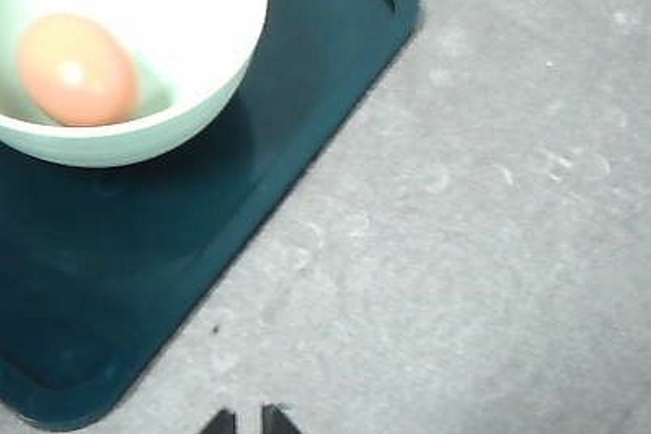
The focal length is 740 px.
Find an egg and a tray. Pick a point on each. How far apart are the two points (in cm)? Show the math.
Egg: pixel (75, 69), depth ~ 27.9 cm
Tray: pixel (46, 274), depth ~ 29.3 cm
Gap in the image plane ~ 8.0 cm
Depth gap = 29.3 - 27.9 = 1.4 cm
Distance = sqrt(gap in the image plane**2 + depth gap**2) = sqrt(8.0**2 + 1.4**2) = 8.1 cm
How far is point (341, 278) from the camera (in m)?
0.30
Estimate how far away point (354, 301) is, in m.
0.29
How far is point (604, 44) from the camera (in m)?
0.36
